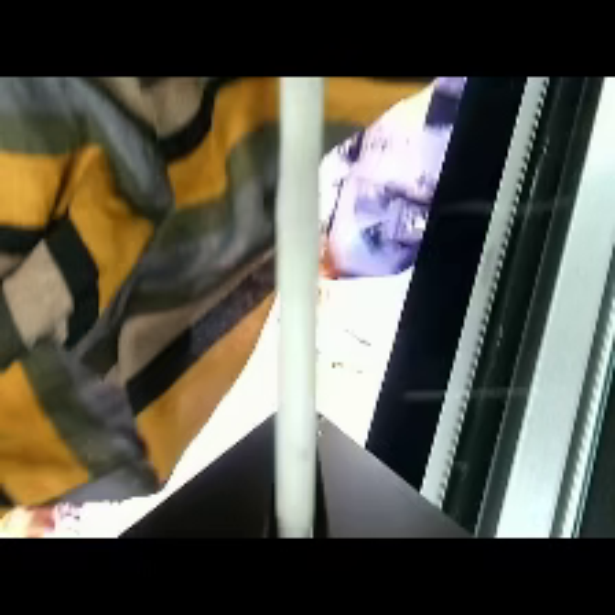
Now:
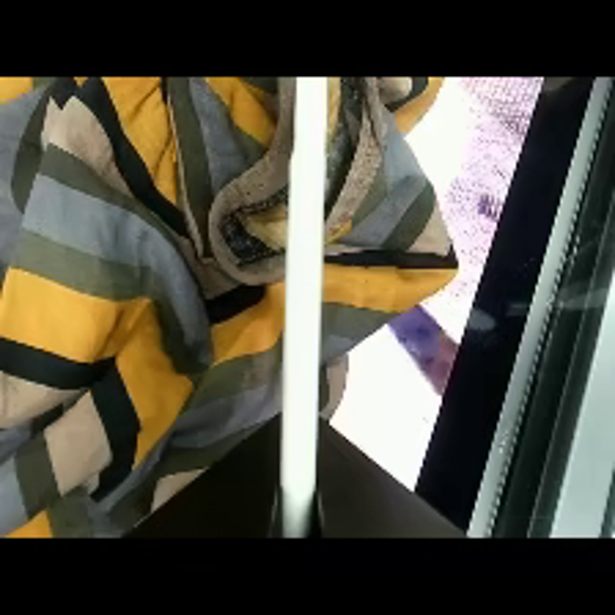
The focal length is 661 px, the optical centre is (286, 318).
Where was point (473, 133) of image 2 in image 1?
out of view
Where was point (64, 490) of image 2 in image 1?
[29, 340]
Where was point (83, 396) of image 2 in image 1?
[38, 247]
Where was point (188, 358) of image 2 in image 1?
[144, 201]
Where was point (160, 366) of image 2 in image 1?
[115, 211]
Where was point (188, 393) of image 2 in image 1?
[148, 235]
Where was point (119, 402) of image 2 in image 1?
[75, 249]
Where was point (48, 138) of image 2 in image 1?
out of view
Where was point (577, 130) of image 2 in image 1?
out of view
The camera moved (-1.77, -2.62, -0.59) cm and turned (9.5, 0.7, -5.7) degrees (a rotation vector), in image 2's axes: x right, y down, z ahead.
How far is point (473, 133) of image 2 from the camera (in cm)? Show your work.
Same point in image 1: out of view, so can't triangulate
Depth: about 40.5 cm
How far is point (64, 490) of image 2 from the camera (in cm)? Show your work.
Same point in image 1: (29, 340)
Lens distortion: small
Corrected for the turn = (29, 340) rotated by (-9.5, -0.7, 5.7) degrees = (9, 425)
Parallax in y = 425 - 490 = -65 px
Pixels from centre = 425 - 318 = 107 px
Depth = (focal length * move down - pixels from centre * move ahead) / parallax = (661 * (-2.62) - 107 * (-0.59)) / (-65) = (-1731.82 - (-63.13)) / (-65) = -1668.69 / (-65) = 25.7 cm
